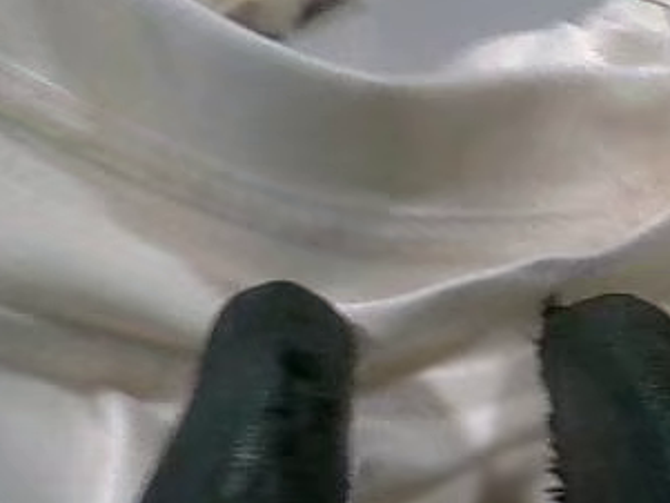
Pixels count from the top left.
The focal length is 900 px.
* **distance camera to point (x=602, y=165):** 13.1 centimeters
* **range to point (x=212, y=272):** 11.9 centimeters
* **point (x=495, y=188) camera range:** 12.9 centimeters
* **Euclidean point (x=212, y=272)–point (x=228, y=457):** 5.5 centimeters
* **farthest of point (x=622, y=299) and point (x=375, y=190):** Point (x=375, y=190)
